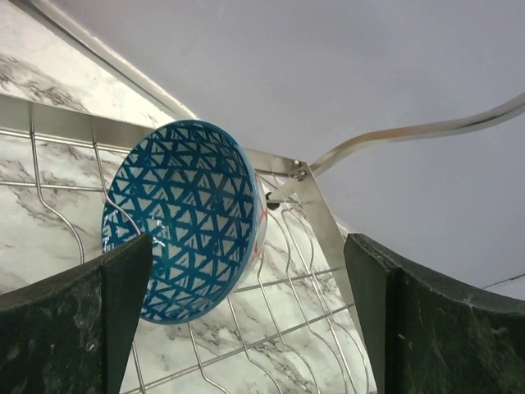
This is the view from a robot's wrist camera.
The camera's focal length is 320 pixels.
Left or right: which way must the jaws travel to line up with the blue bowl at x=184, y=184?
Left.
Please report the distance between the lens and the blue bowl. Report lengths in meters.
Approximately 0.231 m.
